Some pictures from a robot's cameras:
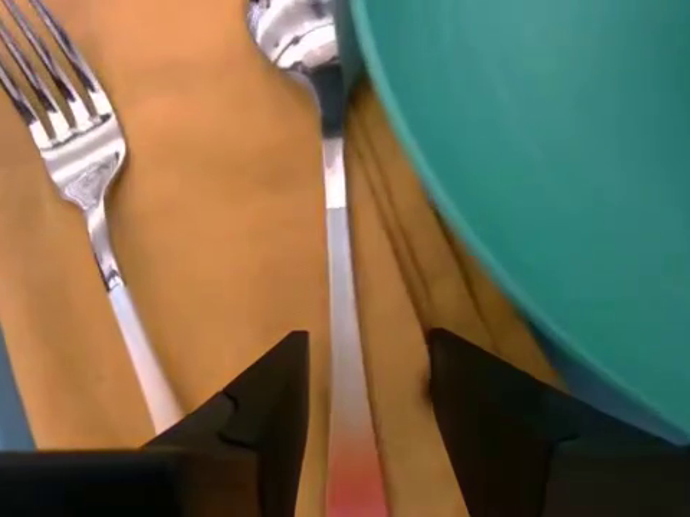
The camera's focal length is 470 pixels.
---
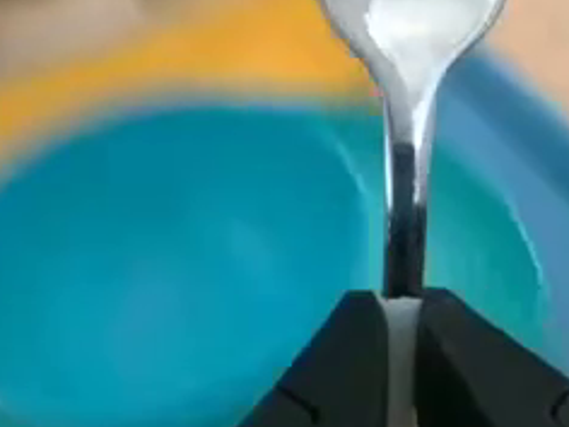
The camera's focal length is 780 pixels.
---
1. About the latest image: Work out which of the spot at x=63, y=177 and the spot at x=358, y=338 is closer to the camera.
That's the spot at x=358, y=338.
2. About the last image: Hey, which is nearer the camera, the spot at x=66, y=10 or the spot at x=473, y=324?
The spot at x=473, y=324 is in front.
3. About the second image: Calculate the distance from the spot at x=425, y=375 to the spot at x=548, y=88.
39.3 cm or so.
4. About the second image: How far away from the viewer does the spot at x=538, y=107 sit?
It's about 41.0 cm away.
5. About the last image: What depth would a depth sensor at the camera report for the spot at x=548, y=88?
The spot at x=548, y=88 sits about 44.5 cm away.
